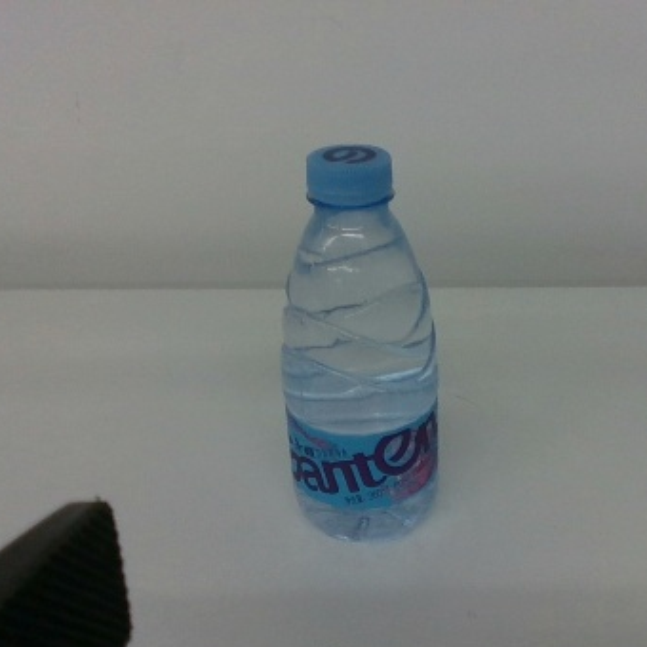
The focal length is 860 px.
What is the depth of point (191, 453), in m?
0.427
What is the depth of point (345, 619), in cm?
33.4
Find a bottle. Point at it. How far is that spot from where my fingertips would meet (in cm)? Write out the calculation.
Where the fingertips would meet: at (441, 579), depth ≈ 11.9 cm
Bottle: at (360, 373), depth ≈ 31.8 cm
Ahead = object depth − fingertip depth = 31.8 − 11.9 = 19.9 cm
Right of the fingertips ≈ -1.8 cm
Down from the fingertips ≈ -2.2 cm
Straight-line distance = √(ahead² + right² + down²) = √(19.9² + (-1.8)² + (-2.2)²) = 20.1 cm
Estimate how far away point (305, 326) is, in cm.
31.6
